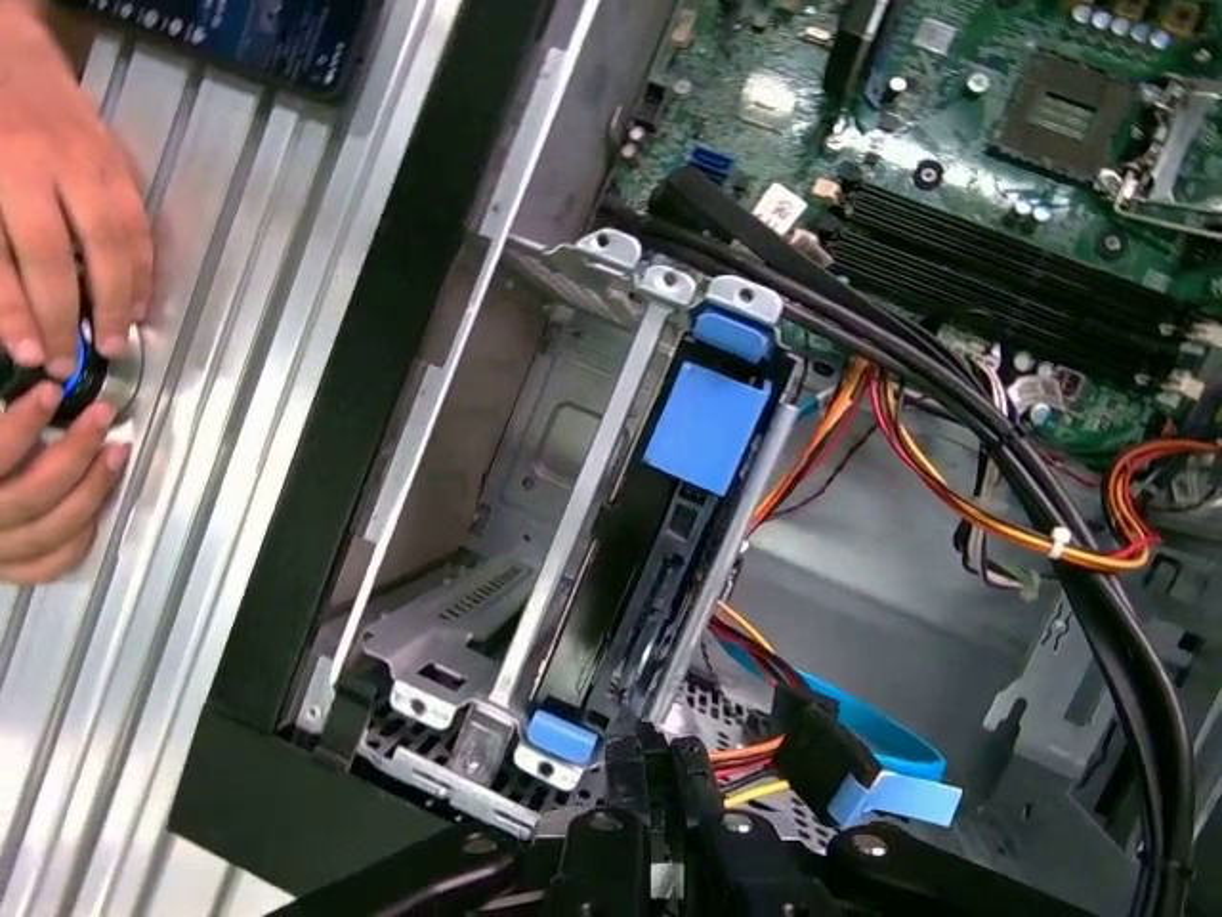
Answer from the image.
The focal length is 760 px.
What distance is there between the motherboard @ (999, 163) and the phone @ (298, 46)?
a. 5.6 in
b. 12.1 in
b
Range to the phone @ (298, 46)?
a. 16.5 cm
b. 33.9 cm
b
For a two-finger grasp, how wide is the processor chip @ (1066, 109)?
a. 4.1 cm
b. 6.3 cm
a
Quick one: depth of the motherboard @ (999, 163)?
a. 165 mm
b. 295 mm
b
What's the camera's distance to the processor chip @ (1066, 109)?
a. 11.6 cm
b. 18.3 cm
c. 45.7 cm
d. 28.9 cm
d
